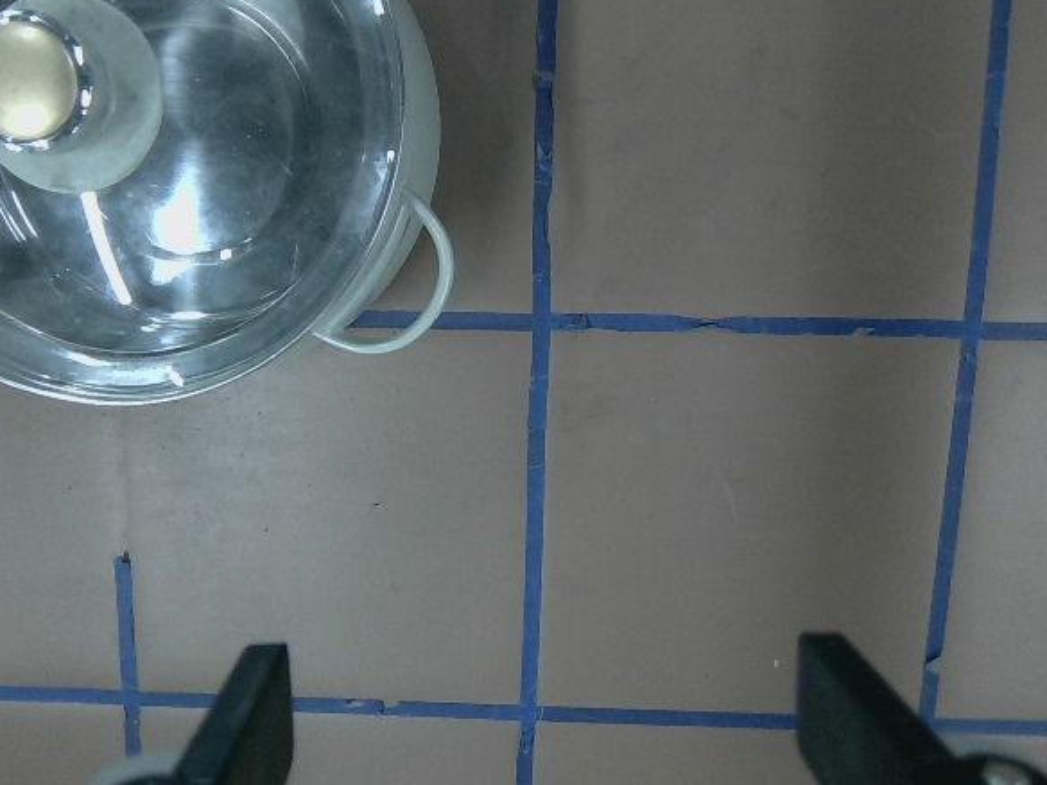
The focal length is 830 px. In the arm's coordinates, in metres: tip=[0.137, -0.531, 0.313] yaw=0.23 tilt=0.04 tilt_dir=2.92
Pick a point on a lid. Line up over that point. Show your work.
Lid: at (153, 112)
Spot straight below the gripper: (522, 405)
Error right in the picture ≈ -0.129 m
Error up in the picture ≈ 0.133 m
Picture right, in the arm's axes = (cos(yaw), sin(yaw)) = (cos(0.23), sin(0.23)) = (0.974, 0.228)
Picture up, in the arm's axes = (-sin(yaw), cos(yaw)) = (-0.228, 0.974)
Move = error right · picture right + error up · picture up = -0.129 · (0.974, 0.228) + 0.133 · (-0.228, 0.974) = (-0.156, 0.100) m
Goal = tip + move = (0.137, -0.531) + (-0.156, 0.100) = (-0.019, -0.431) m
Length of the move = √((-0.156)² + 0.100²) = 0.185 m
Lined up before moving (within 0.02 m)? 0.185 ≥ 0.02, so no
